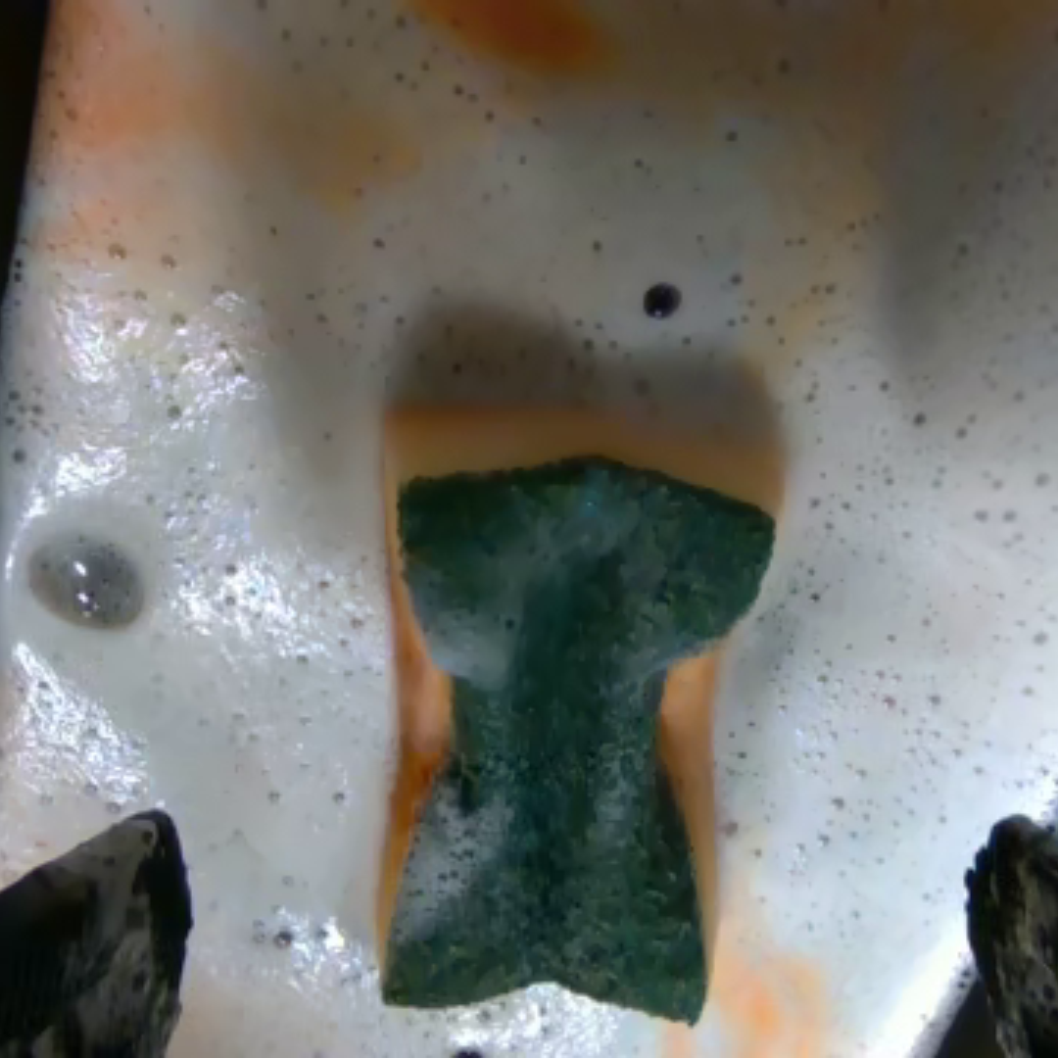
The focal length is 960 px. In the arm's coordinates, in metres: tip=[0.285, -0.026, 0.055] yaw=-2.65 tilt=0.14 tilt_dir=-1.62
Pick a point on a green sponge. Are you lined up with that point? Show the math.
Green sponge: pixel (559, 733)
Spot straight below the gripper: (554, 687)
Gap right in the picture ≈ 0.001 m
Gap up in the picture ≈ -0.007 m
Picture right, in the arm's axes = (cos(yaw), sin(yaw)) = (cos(-2.65), sin(-2.65)) = (-0.882, -0.472)
Picture up, in the arm's axes = (-sin(yaw), cos(yaw)) = (0.472, -0.882)
Move = gap right × picture right + gap up × picture up = 0.001 × (-0.882, -0.472) + (-0.007) × (0.472, -0.882) = (-0.004, 0.006) m
New position = tip + move = (0.285, -0.026) + (-0.004, 0.006) = (0.281, -0.020) m
Length of the move = √((-0.004)² + 0.006²) = 0.007 m
Lined up (within 0.02 m)? 0.007 < 0.02, so yes
